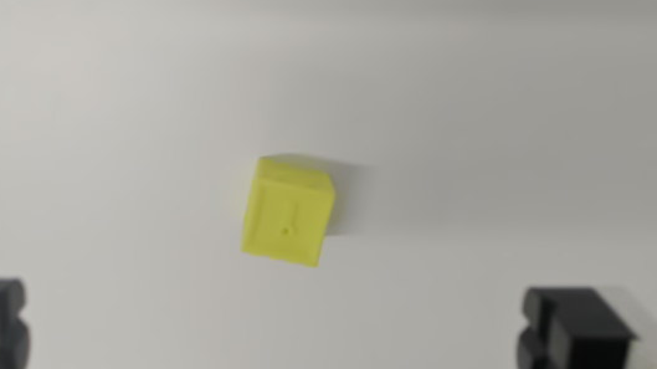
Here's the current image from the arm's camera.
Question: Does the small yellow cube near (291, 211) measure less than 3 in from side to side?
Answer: Yep

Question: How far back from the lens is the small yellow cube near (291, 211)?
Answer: 42.3 cm

